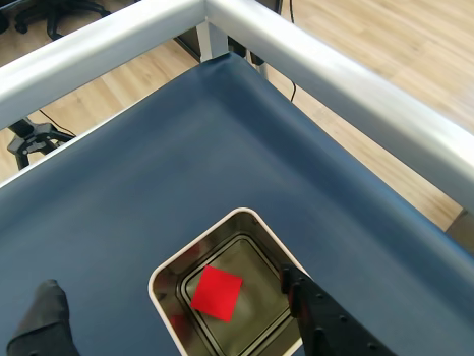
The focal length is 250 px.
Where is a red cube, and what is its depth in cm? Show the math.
Pixel: (218, 293)
Opposite edges: (197, 286), (236, 301)
Span in pixels = sqrt((236 - 197)^2 + (301 - 286)^2) = 42 px
Real span ≈ 3.1 cm
Depth = focal length * real span / span in pixels = 250 * 3.1 / 42 = 18.5 cm
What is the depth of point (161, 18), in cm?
22.6
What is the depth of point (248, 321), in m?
0.192
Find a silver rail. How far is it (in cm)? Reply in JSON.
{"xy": [372, 102], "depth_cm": 17.5}
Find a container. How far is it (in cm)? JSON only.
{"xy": [257, 313], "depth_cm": 19.4}
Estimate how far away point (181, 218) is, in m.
0.232
